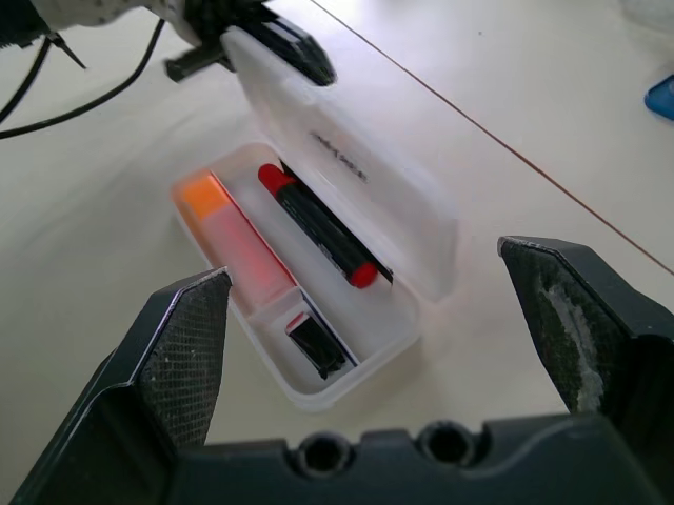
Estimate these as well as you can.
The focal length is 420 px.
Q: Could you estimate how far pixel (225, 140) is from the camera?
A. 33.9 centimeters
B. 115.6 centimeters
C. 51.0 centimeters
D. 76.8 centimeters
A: A
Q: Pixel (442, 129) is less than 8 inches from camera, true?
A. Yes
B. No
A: B
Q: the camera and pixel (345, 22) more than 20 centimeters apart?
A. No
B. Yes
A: B
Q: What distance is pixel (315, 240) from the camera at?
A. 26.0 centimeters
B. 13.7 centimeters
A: A
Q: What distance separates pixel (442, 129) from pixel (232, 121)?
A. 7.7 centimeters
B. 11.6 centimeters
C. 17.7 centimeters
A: C
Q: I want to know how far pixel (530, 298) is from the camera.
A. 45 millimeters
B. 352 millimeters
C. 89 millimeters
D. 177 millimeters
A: C
